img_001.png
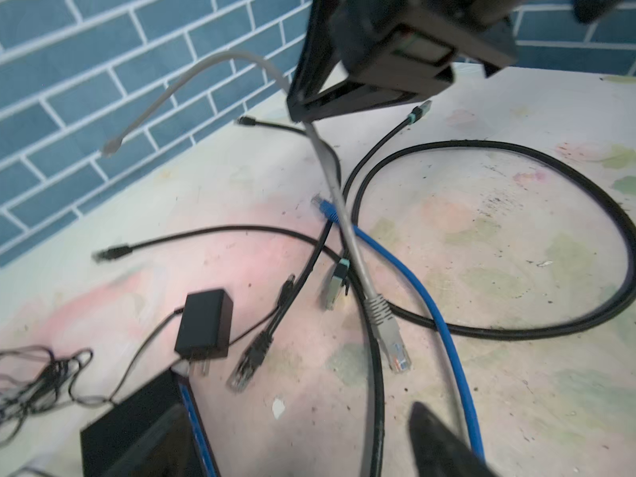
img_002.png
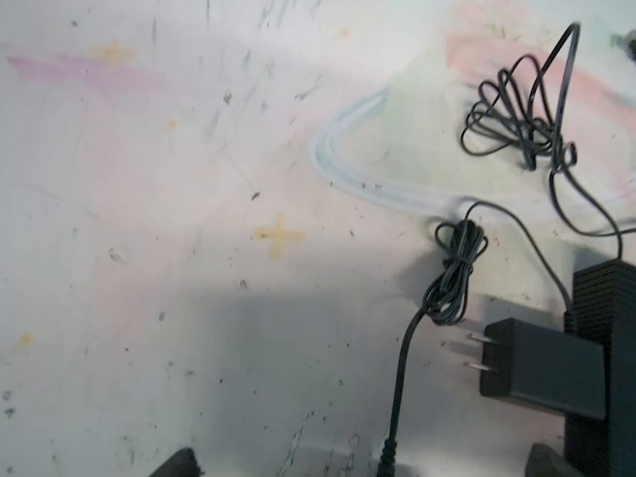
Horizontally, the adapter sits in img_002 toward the right.
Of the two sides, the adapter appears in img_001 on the left.
